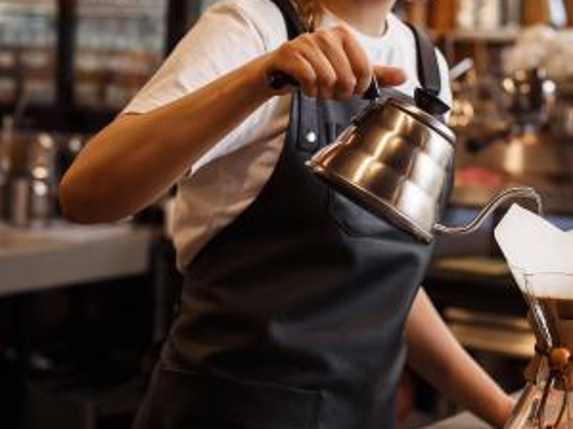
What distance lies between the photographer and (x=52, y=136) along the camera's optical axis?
3.91 meters

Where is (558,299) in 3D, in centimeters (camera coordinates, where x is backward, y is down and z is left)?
(-153, 8, -26)

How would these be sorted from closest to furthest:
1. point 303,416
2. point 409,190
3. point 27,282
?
point 409,190 → point 303,416 → point 27,282

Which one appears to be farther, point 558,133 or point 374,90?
point 558,133

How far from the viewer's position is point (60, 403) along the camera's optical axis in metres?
3.56

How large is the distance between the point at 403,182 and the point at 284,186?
1.35ft

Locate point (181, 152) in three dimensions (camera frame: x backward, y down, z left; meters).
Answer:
(-1.70, -0.07, 0.11)

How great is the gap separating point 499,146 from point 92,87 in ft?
3.24

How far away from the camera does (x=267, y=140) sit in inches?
76.4

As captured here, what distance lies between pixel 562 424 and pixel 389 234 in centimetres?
48

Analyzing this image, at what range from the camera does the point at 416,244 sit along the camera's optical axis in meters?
2.00

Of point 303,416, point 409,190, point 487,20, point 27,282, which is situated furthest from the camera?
point 487,20

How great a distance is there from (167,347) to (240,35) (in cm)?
41

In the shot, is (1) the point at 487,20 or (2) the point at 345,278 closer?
(2) the point at 345,278

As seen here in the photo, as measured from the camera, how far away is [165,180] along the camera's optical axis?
1.74 meters

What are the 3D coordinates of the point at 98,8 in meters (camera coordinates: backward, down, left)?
(-3.83, -0.49, 0.45)

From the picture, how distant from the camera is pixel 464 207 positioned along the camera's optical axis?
12.6 feet

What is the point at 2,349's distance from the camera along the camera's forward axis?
12.4 feet

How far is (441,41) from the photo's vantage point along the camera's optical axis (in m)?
5.86

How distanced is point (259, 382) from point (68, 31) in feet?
7.00

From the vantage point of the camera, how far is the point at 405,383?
12.0 ft

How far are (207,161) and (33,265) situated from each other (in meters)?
1.56

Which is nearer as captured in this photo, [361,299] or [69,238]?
[361,299]
